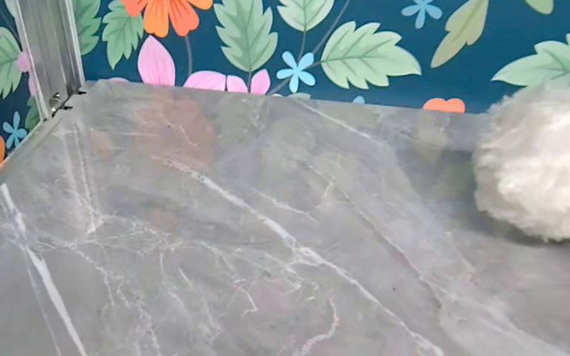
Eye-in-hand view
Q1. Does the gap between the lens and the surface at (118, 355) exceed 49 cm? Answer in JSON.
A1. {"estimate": false}

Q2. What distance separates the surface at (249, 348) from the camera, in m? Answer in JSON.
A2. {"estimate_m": 0.216}

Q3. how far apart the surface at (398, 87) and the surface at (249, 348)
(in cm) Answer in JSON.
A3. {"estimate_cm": 27.6}

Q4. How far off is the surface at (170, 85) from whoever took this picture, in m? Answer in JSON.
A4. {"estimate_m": 0.444}

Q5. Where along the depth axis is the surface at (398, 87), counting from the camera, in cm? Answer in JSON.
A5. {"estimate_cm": 43.5}

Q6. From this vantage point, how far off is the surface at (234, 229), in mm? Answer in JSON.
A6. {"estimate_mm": 286}

